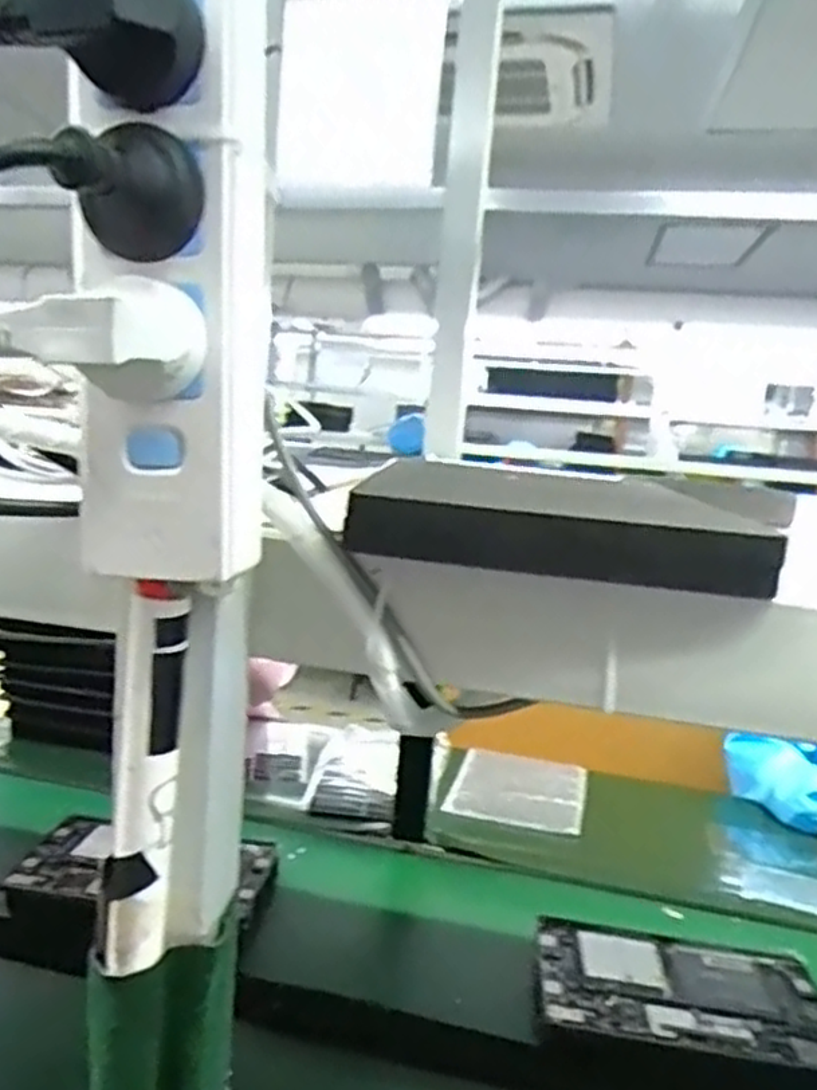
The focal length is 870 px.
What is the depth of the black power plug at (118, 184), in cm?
24.0
